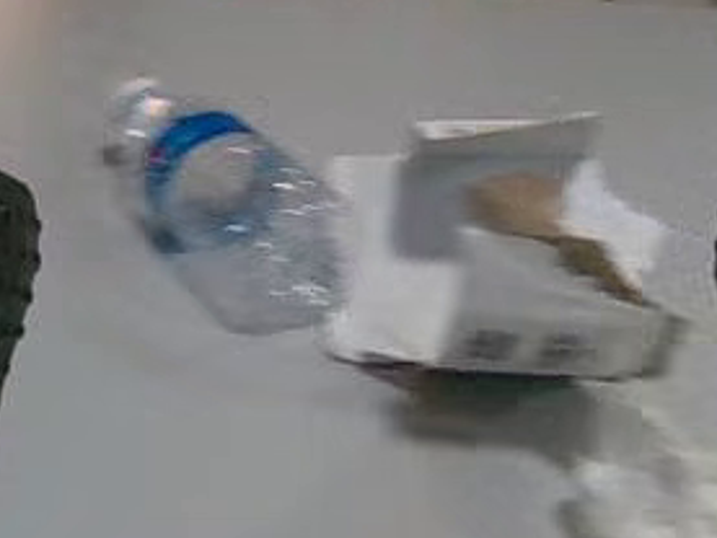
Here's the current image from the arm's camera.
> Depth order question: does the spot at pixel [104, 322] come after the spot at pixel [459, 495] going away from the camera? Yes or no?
yes
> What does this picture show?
A blurry view of a clear plastic bottle with a blue band lying next to an open white carton on a pale grey surface.
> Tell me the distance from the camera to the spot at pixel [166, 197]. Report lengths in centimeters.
I'd say 39.2 cm.
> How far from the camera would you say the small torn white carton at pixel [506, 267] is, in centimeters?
Around 28.6 cm.
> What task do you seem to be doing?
Possibly picking up or sorting discarded packaging.
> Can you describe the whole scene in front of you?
A clear plastic bottle with a blue band lies on its side on a pale grey surface, with an open white carton to its right. The carton has brown and white material showing at its opening, and something whitish and blurred is in the lower right corner. Dark, bumpy-edged gripper parts show at the left edge, and the image is blurred.
